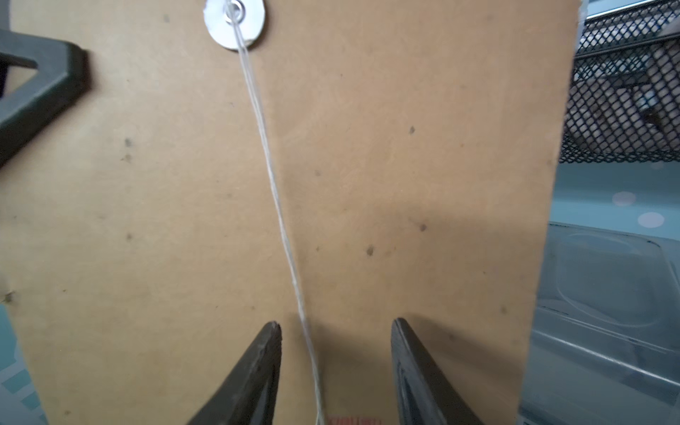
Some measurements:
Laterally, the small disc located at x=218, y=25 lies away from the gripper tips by 5.2 centimetres to the left.
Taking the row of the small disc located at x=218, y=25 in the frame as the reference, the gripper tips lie below it.
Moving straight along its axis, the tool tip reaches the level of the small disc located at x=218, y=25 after 6.2 centimetres.
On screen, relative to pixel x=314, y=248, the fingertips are lower.
